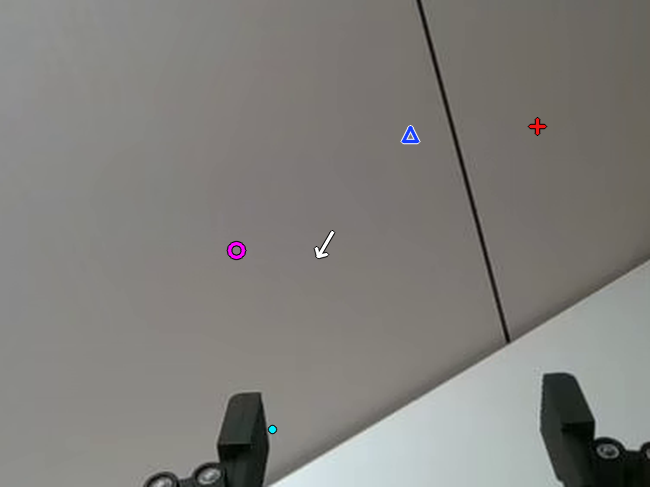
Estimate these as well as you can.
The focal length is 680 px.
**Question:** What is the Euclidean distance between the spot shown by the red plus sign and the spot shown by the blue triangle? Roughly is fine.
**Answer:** 12 centimetres

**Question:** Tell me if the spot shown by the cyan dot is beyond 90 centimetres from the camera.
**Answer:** no

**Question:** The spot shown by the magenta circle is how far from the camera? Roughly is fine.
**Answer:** 50 centimetres

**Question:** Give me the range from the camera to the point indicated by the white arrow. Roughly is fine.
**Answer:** 52 centimetres

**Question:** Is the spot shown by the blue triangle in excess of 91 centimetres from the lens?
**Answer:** no

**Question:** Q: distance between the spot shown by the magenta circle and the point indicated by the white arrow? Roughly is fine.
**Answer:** 6 centimetres

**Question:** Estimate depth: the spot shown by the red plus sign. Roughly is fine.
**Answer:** 57 centimetres

